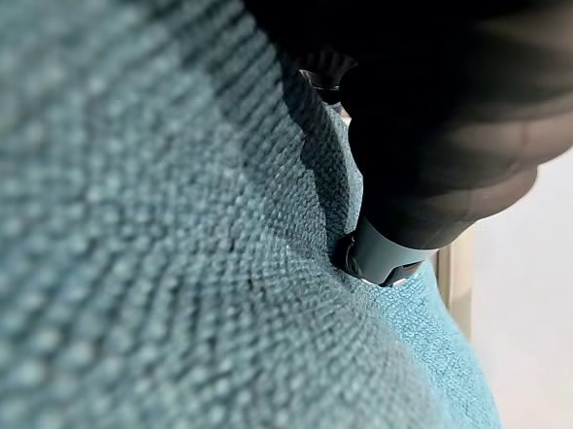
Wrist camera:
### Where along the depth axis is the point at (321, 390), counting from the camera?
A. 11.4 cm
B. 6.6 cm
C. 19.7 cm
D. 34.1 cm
B. 6.6 cm

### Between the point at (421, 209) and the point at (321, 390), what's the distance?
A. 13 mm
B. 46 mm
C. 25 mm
B. 46 mm

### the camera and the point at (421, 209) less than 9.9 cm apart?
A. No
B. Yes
B. Yes

